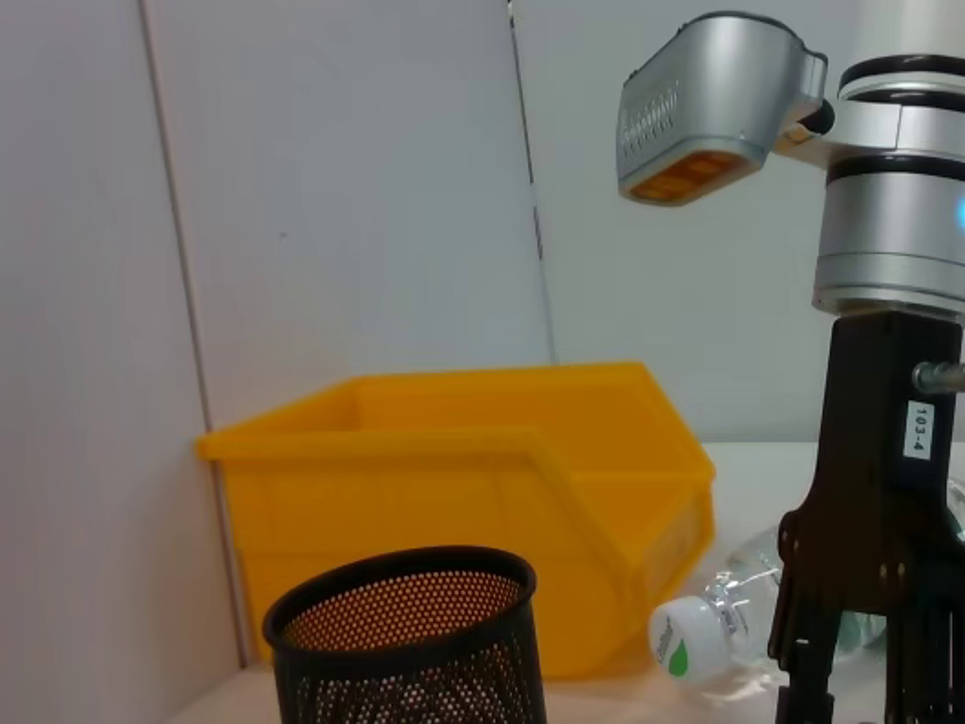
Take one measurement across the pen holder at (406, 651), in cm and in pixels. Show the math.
Real size ≈ 7.9 cm
Edge pixels: (265, 635), (536, 635)
Size in the image = 536 - 265 = 271 px
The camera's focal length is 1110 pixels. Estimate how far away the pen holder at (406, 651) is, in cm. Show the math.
Distance from the camera = focal length · real size / size in the image = 1110 · 7.9 / 271 = 32.4 cm
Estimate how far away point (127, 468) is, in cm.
50.4
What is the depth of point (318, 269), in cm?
64.5
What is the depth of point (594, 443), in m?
0.61
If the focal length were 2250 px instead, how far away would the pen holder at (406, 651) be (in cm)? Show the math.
Distance from the camera = focal length · real size / size in the image = 2250 · 7.9 / 271 = 65.6 cm
